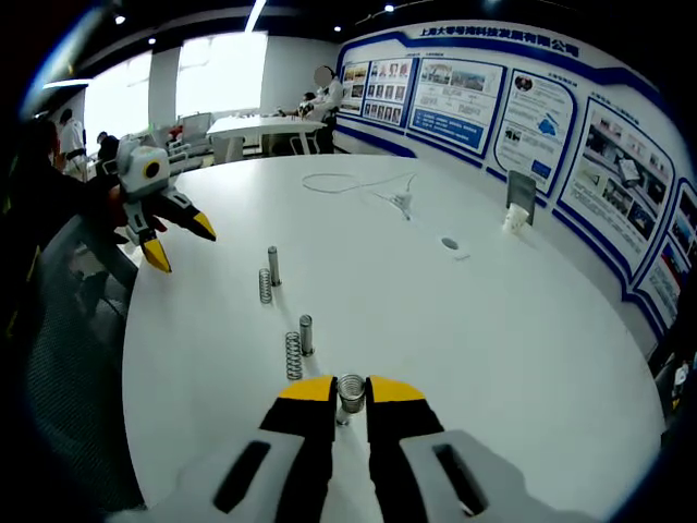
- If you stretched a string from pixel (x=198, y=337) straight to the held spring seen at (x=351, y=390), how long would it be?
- 208 mm
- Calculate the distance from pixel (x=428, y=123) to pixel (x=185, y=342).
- 2833 mm
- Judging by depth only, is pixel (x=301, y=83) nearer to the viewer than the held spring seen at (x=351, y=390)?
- nope
